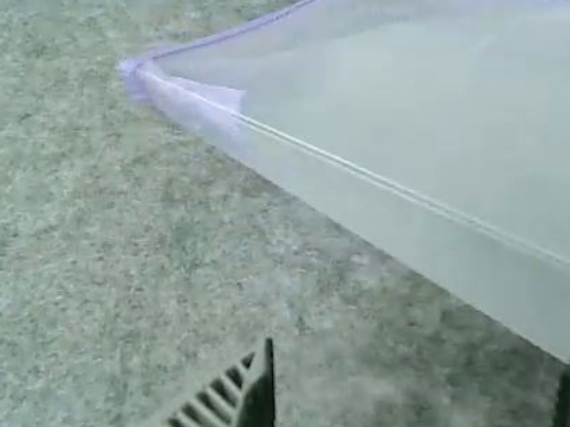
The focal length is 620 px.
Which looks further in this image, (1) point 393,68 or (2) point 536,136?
(1) point 393,68

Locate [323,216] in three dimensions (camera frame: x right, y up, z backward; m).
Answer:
(0.015, -0.001, -0.242)

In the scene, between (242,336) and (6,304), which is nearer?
(242,336)

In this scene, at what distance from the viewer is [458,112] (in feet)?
0.835

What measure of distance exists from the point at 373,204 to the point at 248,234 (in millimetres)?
50

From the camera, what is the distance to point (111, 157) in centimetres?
26.9

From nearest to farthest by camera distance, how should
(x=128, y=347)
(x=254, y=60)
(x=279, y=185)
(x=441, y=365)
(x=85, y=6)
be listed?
(x=441, y=365), (x=128, y=347), (x=279, y=185), (x=254, y=60), (x=85, y=6)

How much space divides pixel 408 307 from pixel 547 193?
0.069 m

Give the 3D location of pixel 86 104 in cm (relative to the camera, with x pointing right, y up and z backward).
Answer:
(-8.6, 4.7, -28.5)

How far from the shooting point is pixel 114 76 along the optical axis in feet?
0.950

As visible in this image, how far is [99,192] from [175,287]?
0.056m

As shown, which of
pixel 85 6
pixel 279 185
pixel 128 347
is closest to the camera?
pixel 128 347

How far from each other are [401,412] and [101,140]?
0.547ft

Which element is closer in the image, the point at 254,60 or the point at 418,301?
the point at 418,301

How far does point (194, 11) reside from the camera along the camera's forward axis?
0.301 metres

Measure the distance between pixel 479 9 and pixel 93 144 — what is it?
17.7 centimetres

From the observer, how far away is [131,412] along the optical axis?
0.217 metres

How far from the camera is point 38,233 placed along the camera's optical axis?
257mm

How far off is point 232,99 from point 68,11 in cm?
9.9

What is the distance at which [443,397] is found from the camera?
0.666ft

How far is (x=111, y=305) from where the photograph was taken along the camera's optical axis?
23.7cm

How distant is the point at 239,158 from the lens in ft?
0.871

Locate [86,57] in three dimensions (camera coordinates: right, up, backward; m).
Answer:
(-0.090, 0.070, -0.298)
